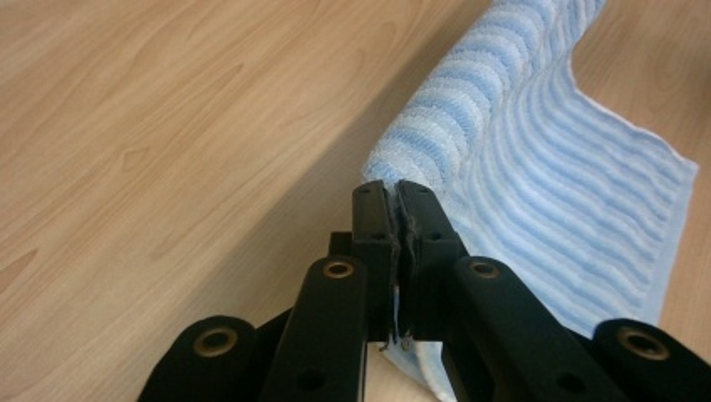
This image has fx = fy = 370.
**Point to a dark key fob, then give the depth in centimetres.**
Not in view.

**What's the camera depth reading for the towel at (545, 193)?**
26.6 centimetres.

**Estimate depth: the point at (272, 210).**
23.7 centimetres.

